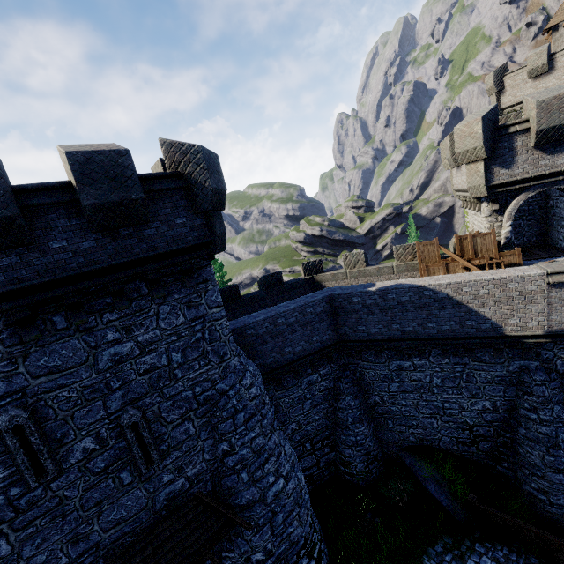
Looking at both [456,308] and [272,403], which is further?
[272,403]

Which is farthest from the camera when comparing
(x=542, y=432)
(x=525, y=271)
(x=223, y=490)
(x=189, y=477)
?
(x=542, y=432)

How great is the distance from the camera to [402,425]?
1514 cm

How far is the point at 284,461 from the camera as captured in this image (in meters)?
11.1

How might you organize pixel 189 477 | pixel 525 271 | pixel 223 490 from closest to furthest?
pixel 189 477 → pixel 223 490 → pixel 525 271

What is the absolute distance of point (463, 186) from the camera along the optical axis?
1583 centimetres

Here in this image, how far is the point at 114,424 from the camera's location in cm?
796

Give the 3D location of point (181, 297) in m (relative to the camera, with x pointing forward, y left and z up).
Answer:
(8.94, 3.17, -0.49)

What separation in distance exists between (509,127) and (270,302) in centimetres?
1462

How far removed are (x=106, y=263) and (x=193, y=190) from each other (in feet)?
10.3

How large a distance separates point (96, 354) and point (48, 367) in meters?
1.02

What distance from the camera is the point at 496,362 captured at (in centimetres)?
1255

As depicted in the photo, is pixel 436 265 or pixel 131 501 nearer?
pixel 131 501

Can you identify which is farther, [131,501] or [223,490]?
[223,490]

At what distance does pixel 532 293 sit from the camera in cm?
1088

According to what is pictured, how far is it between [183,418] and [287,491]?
17.0ft

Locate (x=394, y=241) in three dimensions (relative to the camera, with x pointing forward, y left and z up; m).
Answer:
(68.88, -27.44, 9.79)

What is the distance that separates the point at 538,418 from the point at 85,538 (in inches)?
660

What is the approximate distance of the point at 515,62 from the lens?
79062 mm

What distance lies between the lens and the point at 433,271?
49.2 feet

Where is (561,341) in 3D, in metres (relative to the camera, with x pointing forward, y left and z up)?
(11.09, -11.00, -2.34)

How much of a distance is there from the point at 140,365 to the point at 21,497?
3.80m

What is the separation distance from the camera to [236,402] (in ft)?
32.6
